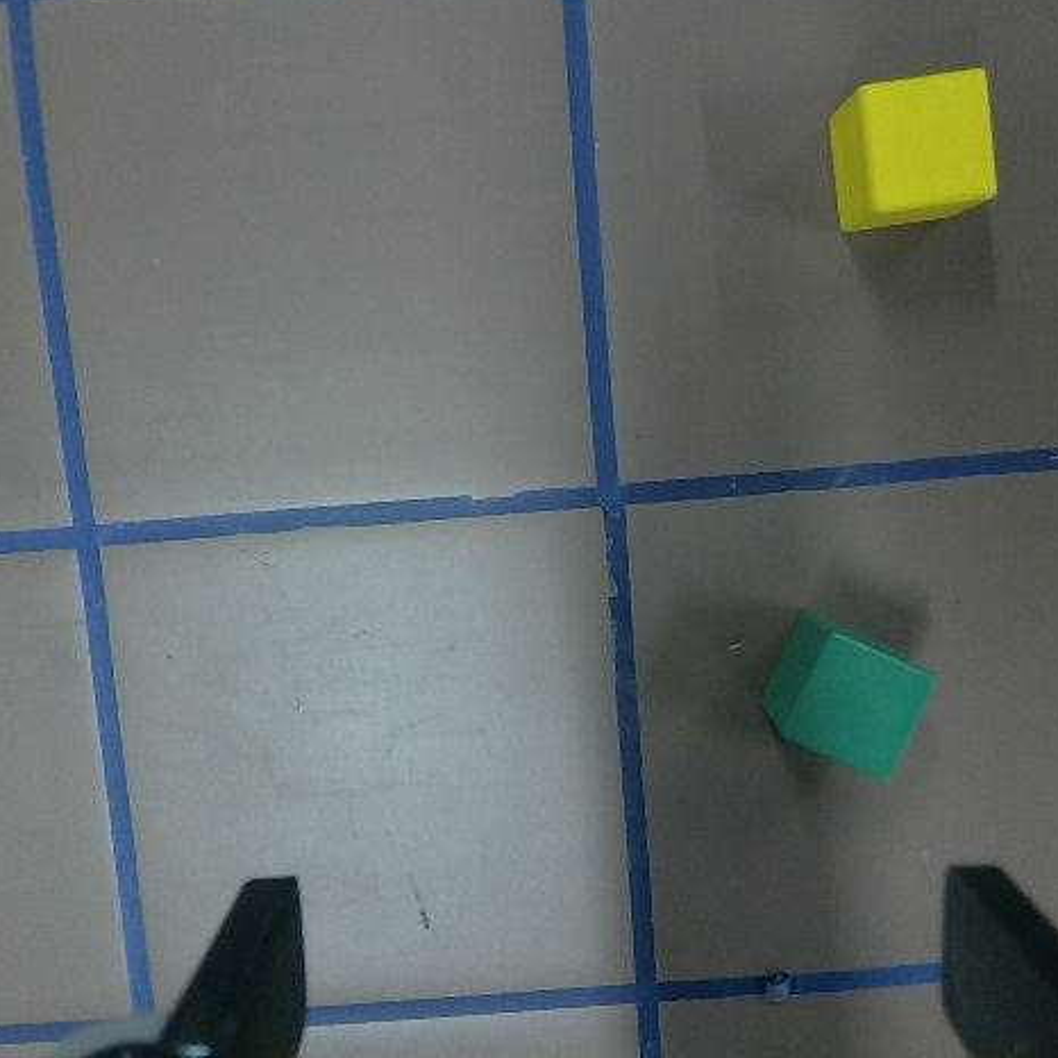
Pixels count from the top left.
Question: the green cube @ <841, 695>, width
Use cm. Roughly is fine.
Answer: 6cm.

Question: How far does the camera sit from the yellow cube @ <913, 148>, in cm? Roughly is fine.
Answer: 41cm.

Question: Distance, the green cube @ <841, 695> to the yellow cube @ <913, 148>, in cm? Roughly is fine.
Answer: 22cm.

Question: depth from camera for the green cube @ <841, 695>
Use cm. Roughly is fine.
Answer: 44cm.

